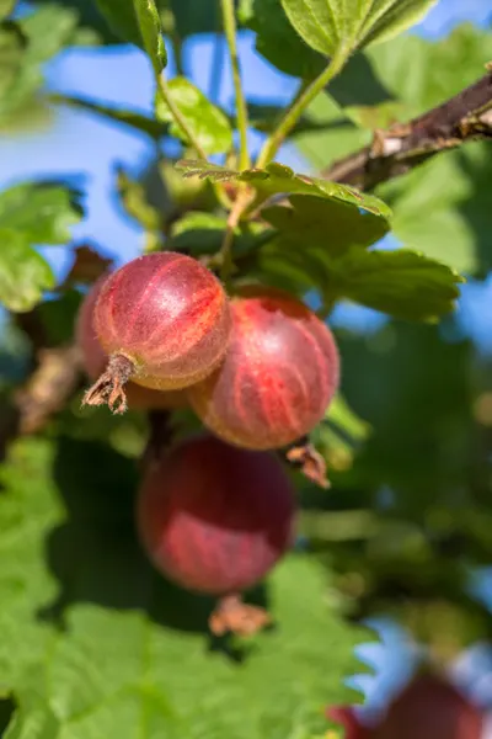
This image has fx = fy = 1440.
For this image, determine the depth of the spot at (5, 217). Its depth is about 18.3 centimeters.
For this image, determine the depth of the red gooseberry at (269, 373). Its depth is about 15.6 centimeters.
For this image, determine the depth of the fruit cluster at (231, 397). Its depth is about 15.6 centimeters.
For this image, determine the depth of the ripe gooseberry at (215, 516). Its depth is about 18.9 centimeters.
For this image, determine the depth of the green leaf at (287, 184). Its depth is about 14.9 centimeters.
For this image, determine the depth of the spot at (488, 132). Its depth is about 14.8 centimeters.
